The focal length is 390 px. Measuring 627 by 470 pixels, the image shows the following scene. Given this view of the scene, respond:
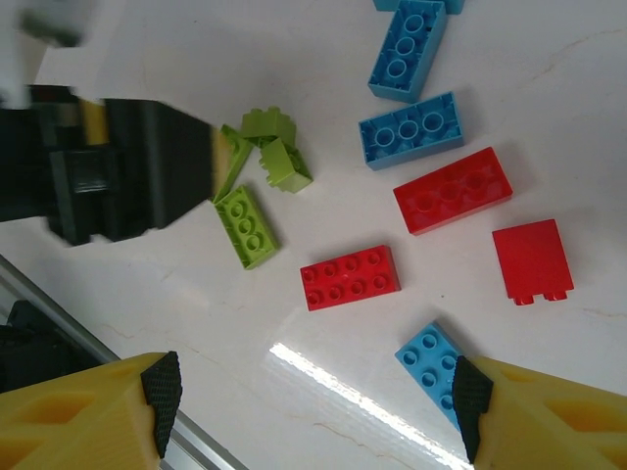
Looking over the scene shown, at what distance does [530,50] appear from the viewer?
24.6cm

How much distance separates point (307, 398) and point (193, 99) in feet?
0.93

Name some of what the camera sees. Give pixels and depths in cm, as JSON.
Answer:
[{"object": "blue brick", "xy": [431, 360], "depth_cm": 23.4}]

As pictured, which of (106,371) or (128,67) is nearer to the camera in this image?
(106,371)

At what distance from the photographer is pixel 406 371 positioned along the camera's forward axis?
258 mm

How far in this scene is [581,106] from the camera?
0.757ft

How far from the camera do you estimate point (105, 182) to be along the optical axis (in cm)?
16.6

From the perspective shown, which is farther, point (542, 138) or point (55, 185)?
point (542, 138)

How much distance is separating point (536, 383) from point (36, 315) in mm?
494

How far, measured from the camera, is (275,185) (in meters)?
0.28

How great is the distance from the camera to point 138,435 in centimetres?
7.4

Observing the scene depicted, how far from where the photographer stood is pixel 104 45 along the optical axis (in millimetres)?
432

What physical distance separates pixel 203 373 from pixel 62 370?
16.4 cm

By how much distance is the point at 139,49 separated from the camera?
1.331 feet

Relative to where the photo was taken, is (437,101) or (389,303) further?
(389,303)

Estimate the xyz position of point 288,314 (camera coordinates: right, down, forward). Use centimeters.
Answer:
(-1.8, 6.2, 29.9)

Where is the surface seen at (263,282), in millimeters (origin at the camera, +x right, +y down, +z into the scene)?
(-39, 38, 312)

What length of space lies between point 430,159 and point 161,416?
23.3cm
